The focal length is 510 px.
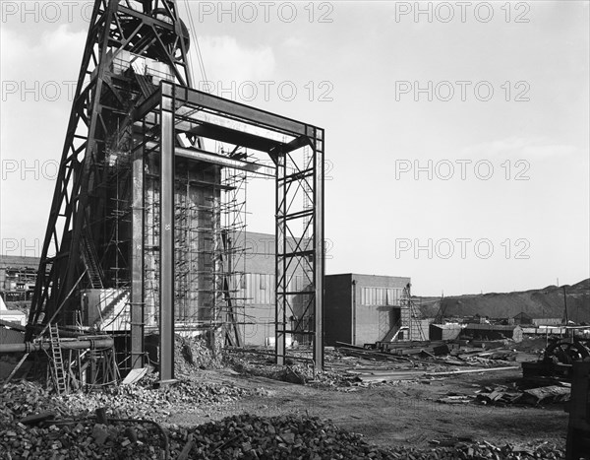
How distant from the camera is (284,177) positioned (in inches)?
1024

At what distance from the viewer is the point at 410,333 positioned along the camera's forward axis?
45.3 metres

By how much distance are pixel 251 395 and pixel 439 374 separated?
10.0 metres

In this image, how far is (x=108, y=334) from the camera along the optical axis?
68.6 ft

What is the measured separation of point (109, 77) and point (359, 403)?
18.1m

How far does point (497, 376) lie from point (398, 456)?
1576cm

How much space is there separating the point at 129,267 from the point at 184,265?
4.14m

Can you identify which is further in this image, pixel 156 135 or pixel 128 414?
pixel 156 135

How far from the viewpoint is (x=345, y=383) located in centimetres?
2044

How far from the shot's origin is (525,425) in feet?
44.8

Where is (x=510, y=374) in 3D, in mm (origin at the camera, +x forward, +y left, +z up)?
(23859, -10048, -6729)

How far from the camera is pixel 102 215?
2448cm

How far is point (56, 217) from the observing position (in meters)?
26.0

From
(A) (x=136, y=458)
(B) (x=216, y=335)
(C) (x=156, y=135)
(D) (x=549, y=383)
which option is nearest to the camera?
(A) (x=136, y=458)

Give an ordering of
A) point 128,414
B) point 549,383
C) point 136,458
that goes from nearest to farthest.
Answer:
point 136,458 → point 128,414 → point 549,383

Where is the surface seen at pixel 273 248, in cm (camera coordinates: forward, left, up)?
(4122, 170, -150)

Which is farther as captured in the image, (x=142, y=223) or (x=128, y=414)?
(x=142, y=223)

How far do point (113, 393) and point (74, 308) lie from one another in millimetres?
9057

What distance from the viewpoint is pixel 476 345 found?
37594 millimetres

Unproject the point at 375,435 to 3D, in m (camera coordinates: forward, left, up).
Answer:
(12.38, -1.94, -4.97)

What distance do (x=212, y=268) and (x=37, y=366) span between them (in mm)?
9660

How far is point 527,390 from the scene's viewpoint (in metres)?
17.2
